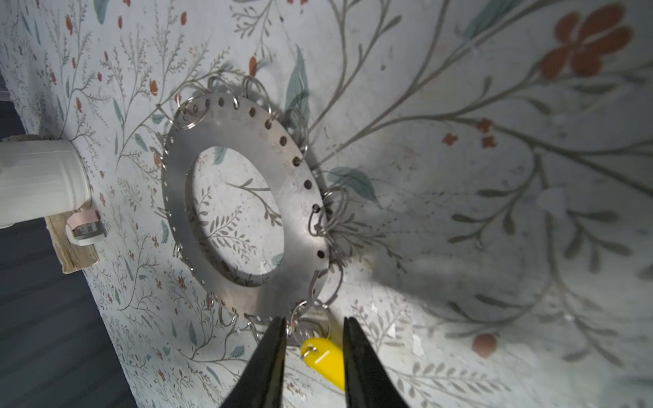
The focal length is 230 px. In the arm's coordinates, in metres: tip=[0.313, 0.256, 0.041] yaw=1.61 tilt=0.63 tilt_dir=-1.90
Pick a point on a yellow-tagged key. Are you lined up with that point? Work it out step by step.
Yellow-tagged key: pixel (325, 360)
Going straight down, the gripper lands at: (343, 290)
Gap right in the picture ≈ -0.004 m
Gap up in the picture ≈ -0.036 m
Picture right, in the arm's axes = (cos(yaw), sin(yaw)) = (cos(1.61), sin(1.61)) = (-0.039, 0.999)
Picture up, in the arm's axes = (-sin(yaw), cos(yaw)) = (-0.999, -0.039)
Move = gap right × picture right + gap up × picture up = -0.004 × (-0.039, 0.999) + (-0.036) × (-0.999, -0.039) = (0.036, -0.003) m
New position = tip + move = (0.313, 0.256) + (0.036, -0.003) = (0.349, 0.253) m
Length of the move = √(0.036² + (-0.003)²) = 0.036 m
Lined up (within 0.02 m)? 0.036 ≥ 0.02, so no
